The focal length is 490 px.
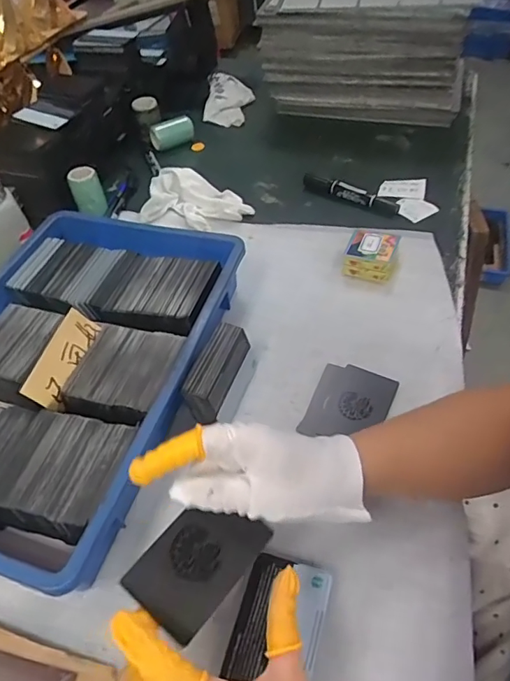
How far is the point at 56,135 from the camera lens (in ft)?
2.124

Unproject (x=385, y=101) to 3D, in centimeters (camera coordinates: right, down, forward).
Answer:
(20.3, -37.2, 76.4)

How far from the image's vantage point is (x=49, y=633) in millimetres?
354

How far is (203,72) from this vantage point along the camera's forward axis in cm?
92.9

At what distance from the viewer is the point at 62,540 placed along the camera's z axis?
0.390m

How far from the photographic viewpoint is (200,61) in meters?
0.910

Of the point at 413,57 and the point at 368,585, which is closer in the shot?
the point at 368,585

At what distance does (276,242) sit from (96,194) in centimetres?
25.5

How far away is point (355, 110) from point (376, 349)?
0.481 metres

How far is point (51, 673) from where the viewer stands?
332mm

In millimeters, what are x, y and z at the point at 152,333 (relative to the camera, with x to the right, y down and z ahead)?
(-97, -6, 463)

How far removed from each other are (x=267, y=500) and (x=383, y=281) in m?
0.331

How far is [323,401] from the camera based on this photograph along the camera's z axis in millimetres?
460

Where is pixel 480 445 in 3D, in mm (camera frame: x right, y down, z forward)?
(167, 77, 364)

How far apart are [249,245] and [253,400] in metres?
0.239

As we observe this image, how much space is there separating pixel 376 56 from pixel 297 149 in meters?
0.166

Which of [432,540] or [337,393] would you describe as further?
[337,393]

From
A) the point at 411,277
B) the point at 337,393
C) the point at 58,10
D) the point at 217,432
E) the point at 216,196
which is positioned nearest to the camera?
the point at 217,432

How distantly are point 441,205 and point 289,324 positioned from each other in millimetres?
282

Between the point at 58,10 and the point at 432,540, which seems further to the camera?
the point at 58,10

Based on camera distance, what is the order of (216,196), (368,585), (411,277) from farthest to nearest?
(216,196)
(411,277)
(368,585)

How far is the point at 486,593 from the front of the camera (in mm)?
476

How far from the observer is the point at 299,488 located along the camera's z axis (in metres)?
0.306
